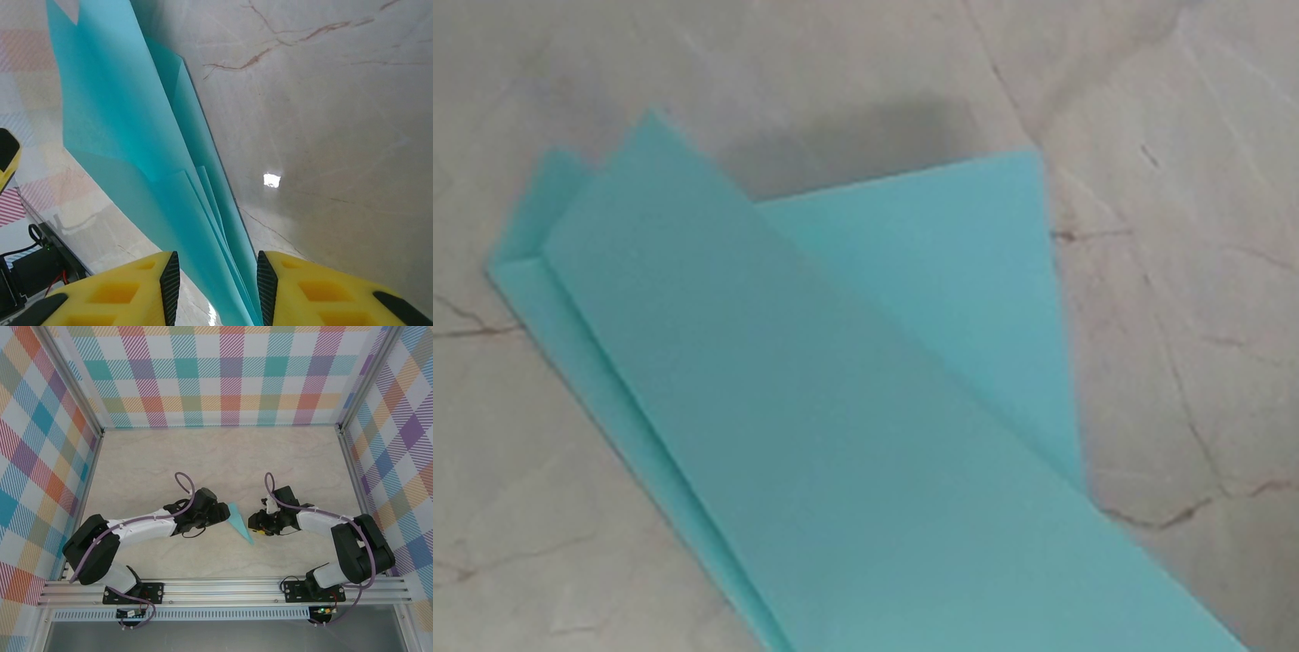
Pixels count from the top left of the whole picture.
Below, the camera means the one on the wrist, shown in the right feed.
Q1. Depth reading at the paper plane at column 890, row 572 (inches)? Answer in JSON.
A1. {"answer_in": 6.6}

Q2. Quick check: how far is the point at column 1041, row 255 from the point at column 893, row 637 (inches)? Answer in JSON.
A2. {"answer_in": 2.5}

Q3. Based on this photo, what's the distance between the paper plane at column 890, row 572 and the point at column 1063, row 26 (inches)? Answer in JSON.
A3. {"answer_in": 3.6}

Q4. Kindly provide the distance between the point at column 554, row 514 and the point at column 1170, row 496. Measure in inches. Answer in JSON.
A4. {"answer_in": 4.4}

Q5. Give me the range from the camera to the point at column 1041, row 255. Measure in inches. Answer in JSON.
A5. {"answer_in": 7.5}

